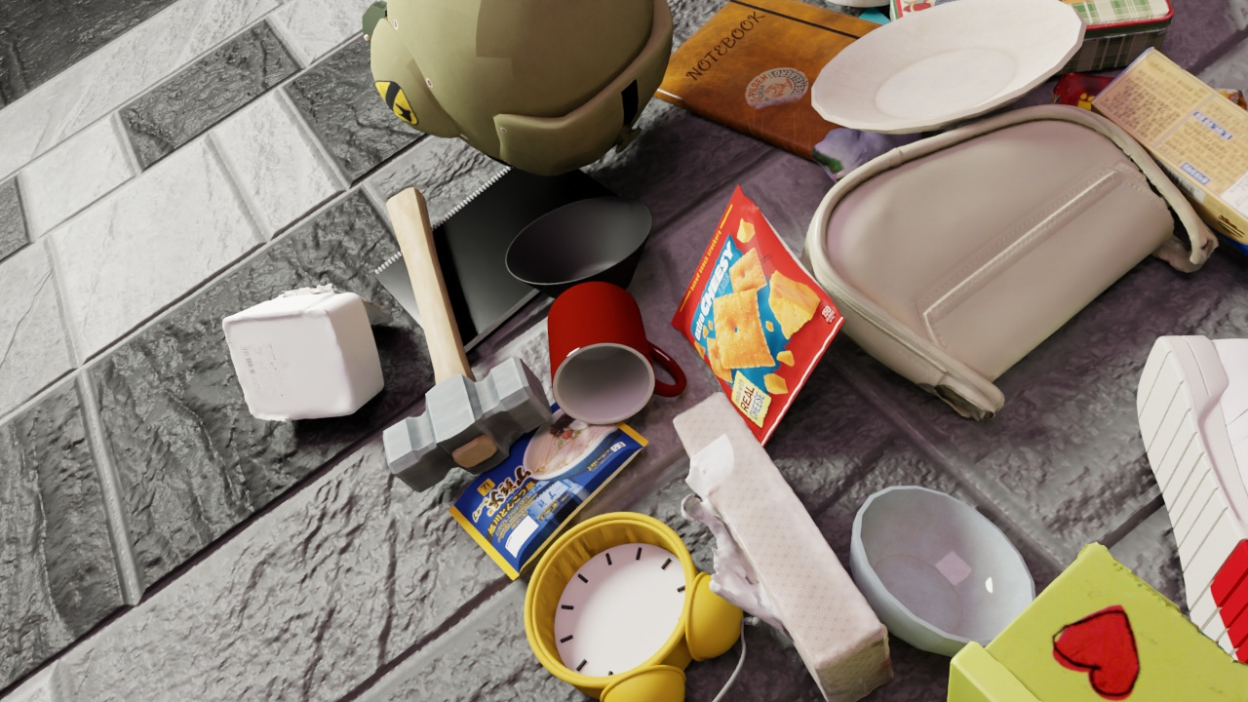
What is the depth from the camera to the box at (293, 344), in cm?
77.4
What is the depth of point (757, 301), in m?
0.612
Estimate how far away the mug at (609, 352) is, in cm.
66.5
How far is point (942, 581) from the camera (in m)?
0.491
